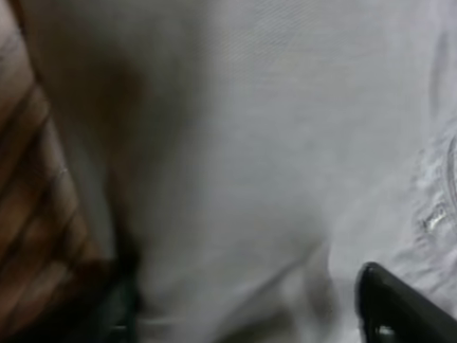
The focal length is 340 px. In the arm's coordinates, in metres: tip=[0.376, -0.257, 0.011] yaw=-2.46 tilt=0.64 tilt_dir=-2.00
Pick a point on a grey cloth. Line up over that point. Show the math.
Grey cloth: at (315, 109)
Where the gripper would land: (223, 252)
Offset right in the picture ≈ 0.036 m
Offset up in the picture ≈ 0.044 m
Picture right, in the arm's axes = (cos(yaw), sin(yaw)) = (cos(-2.46), sin(-2.46)) = (-0.777, -0.630)
Picture up, in the arm's axes = (-sin(yaw), cos(yaw)) = (0.630, -0.777)
Move = offset right · picture right + offset up · picture up = 0.036 · (-0.777, -0.630) + 0.044 · (0.630, -0.777) = (0.000, -0.057) m
Target = tip + move = (0.376, -0.257) + (0.000, -0.057) = (0.376, -0.314) m
Length of the move = √(0.000² + (-0.057)²) = 0.057 m
Already lined up (within 0.02 m)? 0.057 ≥ 0.02, so no
